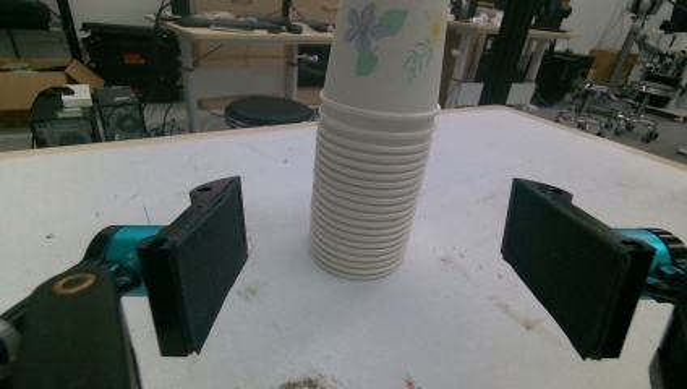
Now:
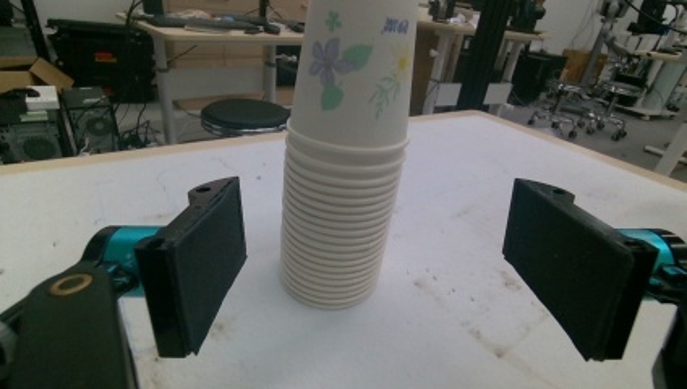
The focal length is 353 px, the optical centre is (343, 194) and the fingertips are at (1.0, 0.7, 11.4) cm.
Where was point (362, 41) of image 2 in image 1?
[397, 6]
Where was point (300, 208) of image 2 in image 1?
[332, 176]
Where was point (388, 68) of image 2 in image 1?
[422, 34]
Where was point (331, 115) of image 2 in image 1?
[365, 81]
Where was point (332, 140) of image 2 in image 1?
[366, 105]
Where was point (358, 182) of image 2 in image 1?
[390, 148]
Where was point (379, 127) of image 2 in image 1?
[412, 93]
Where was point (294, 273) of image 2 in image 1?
[323, 243]
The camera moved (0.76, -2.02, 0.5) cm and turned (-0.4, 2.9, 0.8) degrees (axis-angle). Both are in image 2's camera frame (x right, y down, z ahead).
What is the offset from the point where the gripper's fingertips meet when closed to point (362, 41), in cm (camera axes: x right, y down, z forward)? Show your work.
Same point in image 1: (397, 6)
Lens distortion: small
Corrected for the turn = (397, 6) rotated by (0.4, -2.9, -0.8) degrees = (376, 3)
Shift in y = 3 − 41 = -38 px
Pixels from centre = 3 − 194 = -191 px
Depth = (focal length × move down − pixels from centre × move ahead) / shift = (353 × (-2.02) − (-191) × 0.5) / (-38) = (-713.06 − (-95.5)) / (-38) = -617.56 / (-38) = 16.3 cm
Right of the camera = (x − centre x) × depth / focal length = (362 − 343) × 16.3 / 353 = 0.9 cm
Down from the camera = (y − centre y) × depth / focal length = (41 − 194) × 16.3 / 353 = -7.1 cm
Offset = (right, down, depth) − fingertips = (0.9, -7.1, 16.3) − (1.0, 0.7, 11.4) = (-0.1, -7.8, 4.9) cm
Between the fingers? no
